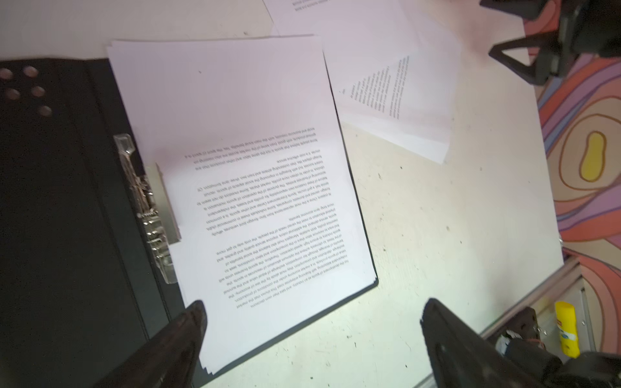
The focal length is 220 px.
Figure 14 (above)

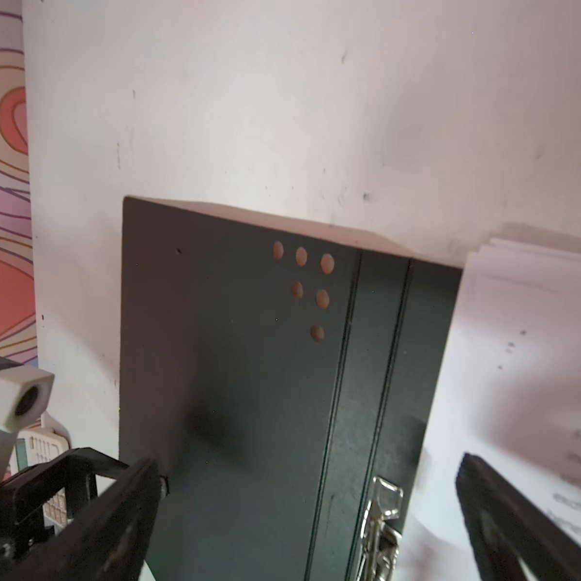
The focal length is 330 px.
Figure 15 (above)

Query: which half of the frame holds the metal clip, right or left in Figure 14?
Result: Left
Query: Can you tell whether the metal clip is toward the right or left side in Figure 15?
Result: Right
